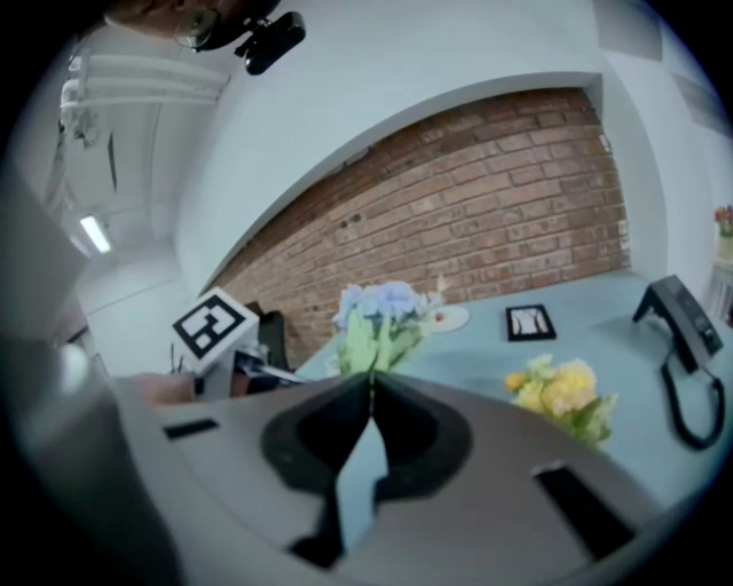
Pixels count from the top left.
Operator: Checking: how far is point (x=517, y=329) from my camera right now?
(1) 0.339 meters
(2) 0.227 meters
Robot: (1)
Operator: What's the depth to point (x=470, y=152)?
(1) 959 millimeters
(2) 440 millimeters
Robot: (2)
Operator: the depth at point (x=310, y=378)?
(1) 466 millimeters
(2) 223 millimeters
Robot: (1)
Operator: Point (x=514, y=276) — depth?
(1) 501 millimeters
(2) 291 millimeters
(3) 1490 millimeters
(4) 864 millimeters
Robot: (1)
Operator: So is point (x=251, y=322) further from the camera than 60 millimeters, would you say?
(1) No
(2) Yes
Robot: (2)
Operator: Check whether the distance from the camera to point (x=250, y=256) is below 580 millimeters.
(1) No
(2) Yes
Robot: (1)
